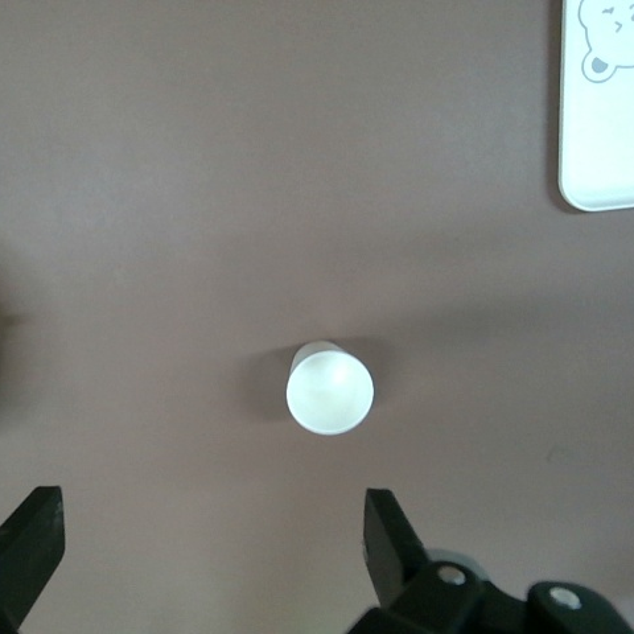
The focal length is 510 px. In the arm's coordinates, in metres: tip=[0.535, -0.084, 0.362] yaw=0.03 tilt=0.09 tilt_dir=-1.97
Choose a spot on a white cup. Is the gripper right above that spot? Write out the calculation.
White cup: pixel (330, 386)
Spot straight below the gripper: (249, 322)
Offset right in the image ~ 0.075 m
Offset up in the image ~ -0.044 m
Image right, in the arm's axes = (cos(yaw), sin(yaw)) = (cos(0.03), sin(0.03)) = (1.000, 0.030)
Image up, in the arm's axes = (-sin(yaw), cos(yaw)) = (-0.030, 1.000)
Move = offset right * image right + offset up * image up = 0.075 * (1.000, 0.030) + (-0.044) * (-0.030, 1.000) = (0.076, -0.042) m
Target = tip + move = (0.535, -0.084) + (0.076, -0.042) = (0.611, -0.126) m
Length of the move = sqrt(0.076**2 + (-0.042)**2) = 0.087 m
Lined up (within 0.02 m)? 0.087 >= 0.02, so no
